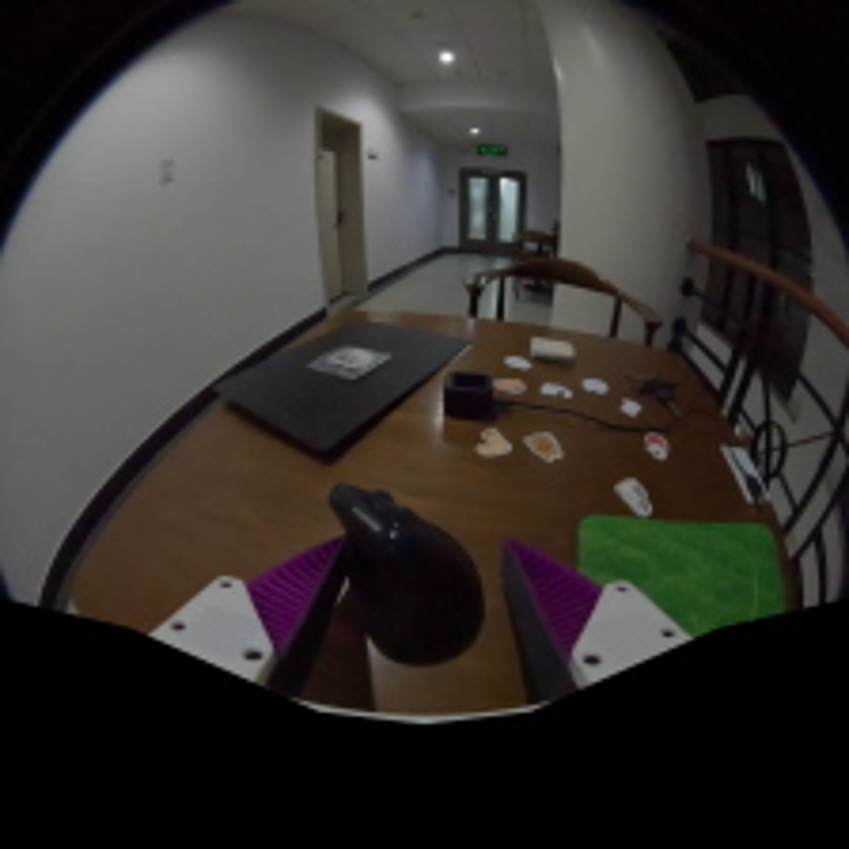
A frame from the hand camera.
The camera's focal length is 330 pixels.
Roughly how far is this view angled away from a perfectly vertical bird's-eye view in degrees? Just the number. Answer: 54
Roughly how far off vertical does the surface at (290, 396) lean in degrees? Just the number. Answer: 90
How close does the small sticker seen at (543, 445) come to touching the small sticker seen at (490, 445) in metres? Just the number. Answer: 0.017
